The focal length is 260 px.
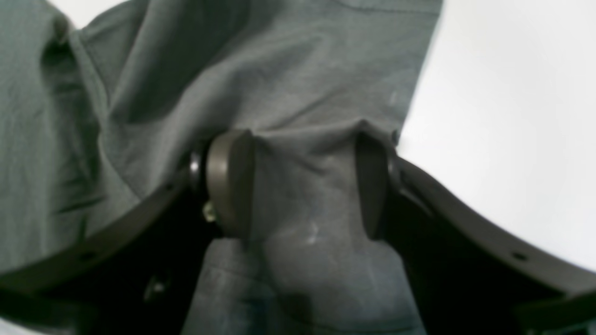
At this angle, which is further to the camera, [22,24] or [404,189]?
[22,24]

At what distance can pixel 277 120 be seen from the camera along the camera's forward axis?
0.12 meters

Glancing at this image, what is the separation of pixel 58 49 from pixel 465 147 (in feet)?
0.67

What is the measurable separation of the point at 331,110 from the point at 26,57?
0.15 meters

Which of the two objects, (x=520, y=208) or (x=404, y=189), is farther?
(x=520, y=208)

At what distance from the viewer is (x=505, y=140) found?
0.381ft

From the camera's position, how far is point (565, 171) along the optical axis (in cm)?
11.3

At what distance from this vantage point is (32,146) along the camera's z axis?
0.13 meters

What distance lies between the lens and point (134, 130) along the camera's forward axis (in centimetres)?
12.4

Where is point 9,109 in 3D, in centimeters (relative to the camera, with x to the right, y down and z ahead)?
(-14.7, -3.0, 12.6)

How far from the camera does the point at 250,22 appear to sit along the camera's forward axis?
0.397ft

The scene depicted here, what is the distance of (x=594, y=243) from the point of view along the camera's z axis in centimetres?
11.0

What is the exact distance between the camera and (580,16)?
0.11 metres

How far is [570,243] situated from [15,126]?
10.63 inches

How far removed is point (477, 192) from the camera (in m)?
0.12

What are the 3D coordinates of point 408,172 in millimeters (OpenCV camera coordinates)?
(35, 2, 81)

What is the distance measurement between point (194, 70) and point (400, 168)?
0.343ft

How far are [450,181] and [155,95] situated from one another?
0.477 ft

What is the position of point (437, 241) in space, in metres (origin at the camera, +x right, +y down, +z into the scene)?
(0.037, 0.019, 0.067)
